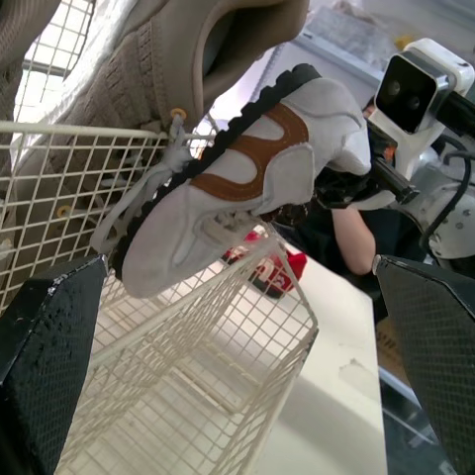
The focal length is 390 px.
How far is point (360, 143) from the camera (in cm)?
20.2
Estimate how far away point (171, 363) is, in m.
0.334
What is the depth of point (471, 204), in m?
0.315
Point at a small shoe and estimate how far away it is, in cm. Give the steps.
Pixel: (261, 165)
Edges: (119, 244), (356, 104)
Apparent span = √((356 - 119)² + (244 - 104)²) = 275 px
Actual span ≈ 14.2 cm
Depth = focal length × actual span / apparent span = 390 × 14.2 / 275 = 20.1 cm
